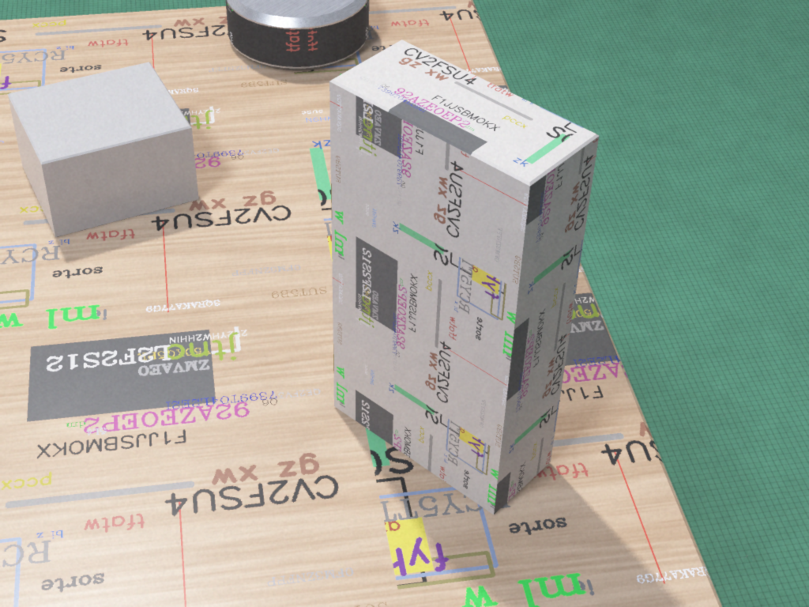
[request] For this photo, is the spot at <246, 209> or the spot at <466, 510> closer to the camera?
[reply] The spot at <466, 510>.
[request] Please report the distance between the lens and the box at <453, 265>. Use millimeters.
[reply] About 478 mm.
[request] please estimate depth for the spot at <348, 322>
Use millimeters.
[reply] About 543 mm.
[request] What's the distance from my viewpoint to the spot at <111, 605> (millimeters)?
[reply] About 506 mm.
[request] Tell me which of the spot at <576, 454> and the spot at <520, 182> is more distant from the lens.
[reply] The spot at <576, 454>.
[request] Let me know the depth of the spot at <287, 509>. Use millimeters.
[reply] About 542 mm.
